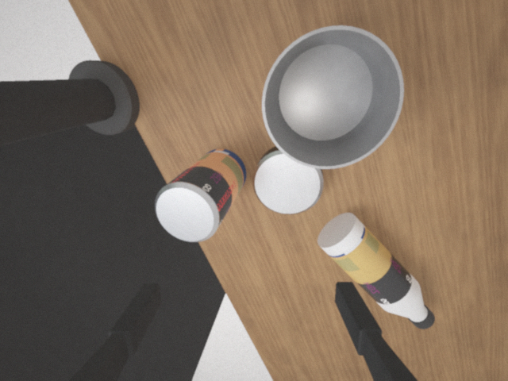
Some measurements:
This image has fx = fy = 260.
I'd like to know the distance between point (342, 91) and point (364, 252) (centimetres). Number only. 18.3
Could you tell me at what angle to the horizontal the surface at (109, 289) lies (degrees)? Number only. 90
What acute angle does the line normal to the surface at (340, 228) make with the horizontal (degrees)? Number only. 0
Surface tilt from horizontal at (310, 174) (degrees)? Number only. 0
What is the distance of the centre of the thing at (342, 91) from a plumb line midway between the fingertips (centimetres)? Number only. 6.4
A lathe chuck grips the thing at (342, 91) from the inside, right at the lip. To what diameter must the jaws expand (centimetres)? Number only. 10.4
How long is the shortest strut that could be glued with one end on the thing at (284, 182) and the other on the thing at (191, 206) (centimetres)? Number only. 1.3
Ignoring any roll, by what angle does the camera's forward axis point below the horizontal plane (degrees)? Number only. 63
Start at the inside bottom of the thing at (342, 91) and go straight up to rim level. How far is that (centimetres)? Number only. 8.6
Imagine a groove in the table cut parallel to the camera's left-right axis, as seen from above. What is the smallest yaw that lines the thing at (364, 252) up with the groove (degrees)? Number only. 44
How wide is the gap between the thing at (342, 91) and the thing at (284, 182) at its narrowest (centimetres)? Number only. 0.8
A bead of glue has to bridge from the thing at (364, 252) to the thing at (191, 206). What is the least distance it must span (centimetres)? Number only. 12.0
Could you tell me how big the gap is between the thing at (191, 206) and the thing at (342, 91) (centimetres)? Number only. 7.0
